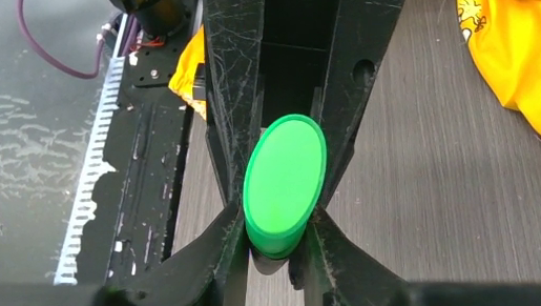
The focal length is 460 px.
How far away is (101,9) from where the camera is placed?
0.68m

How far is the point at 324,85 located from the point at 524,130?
358 mm

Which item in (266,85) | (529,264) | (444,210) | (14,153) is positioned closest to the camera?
(266,85)

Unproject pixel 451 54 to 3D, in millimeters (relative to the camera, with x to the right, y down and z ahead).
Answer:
(198, -108, 492)

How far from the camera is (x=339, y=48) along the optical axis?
152 mm

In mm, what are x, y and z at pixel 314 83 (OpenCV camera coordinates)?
(18, -28, 184)

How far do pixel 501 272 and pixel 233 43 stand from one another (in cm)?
34.7

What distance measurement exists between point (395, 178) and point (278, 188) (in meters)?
0.38

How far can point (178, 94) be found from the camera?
22.41 inches

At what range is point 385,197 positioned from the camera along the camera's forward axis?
0.45 meters

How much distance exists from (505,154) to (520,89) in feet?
0.20

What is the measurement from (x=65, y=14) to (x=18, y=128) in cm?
19.9

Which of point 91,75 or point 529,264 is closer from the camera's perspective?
point 529,264

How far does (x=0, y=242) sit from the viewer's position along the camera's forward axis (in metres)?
0.55

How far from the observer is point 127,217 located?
0.52m

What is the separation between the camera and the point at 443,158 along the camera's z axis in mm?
445

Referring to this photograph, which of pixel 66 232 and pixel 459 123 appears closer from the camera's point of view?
pixel 459 123

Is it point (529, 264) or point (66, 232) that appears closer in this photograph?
point (529, 264)

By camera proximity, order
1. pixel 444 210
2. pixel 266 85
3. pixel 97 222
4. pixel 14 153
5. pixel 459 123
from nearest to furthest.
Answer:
pixel 266 85
pixel 444 210
pixel 459 123
pixel 97 222
pixel 14 153

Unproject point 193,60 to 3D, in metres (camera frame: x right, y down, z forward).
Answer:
(-0.095, -0.115, 0.571)

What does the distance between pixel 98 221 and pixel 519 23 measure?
0.50m

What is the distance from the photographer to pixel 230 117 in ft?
0.51

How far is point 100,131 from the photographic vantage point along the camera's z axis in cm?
57.8
